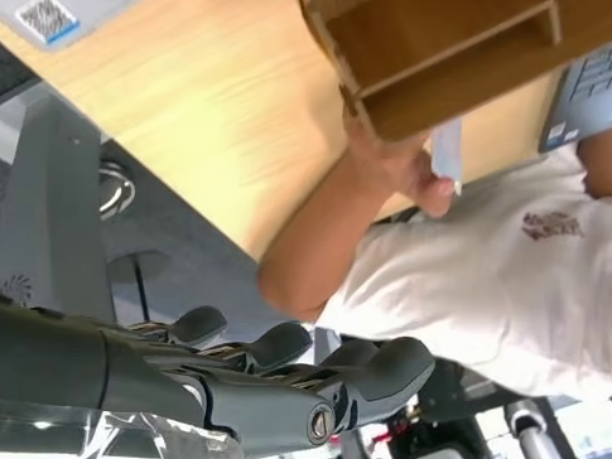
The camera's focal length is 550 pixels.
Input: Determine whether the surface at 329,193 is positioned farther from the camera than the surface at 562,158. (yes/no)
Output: no
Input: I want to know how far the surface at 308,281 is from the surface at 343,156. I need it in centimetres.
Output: 18.7
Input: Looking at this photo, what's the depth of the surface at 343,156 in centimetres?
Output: 55.0
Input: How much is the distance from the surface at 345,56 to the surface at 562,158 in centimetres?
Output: 58.2
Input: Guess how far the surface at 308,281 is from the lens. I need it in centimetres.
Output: 67.2
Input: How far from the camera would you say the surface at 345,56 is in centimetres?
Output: 27.9
